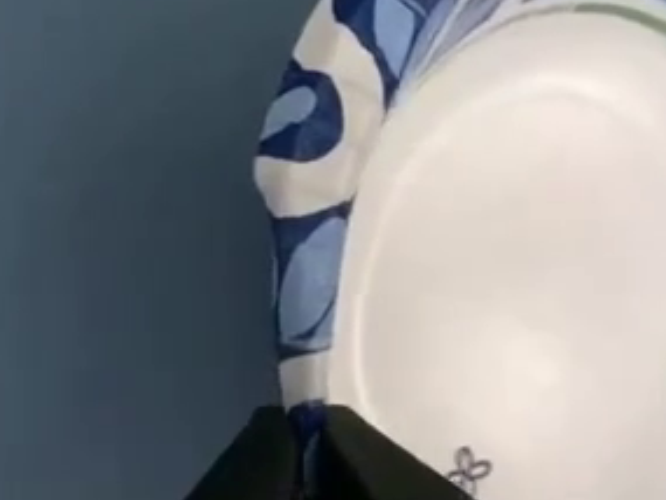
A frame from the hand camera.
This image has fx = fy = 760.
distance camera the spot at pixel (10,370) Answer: ~13.0 cm
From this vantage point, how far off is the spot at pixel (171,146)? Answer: ~14.1 cm
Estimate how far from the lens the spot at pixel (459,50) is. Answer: ~13.7 cm
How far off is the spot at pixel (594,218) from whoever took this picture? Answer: ~16.1 cm
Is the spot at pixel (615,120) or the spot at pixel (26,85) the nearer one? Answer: the spot at pixel (26,85)
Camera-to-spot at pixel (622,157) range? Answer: ~16.2 cm
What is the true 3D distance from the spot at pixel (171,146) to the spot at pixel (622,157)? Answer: ~9.0 cm
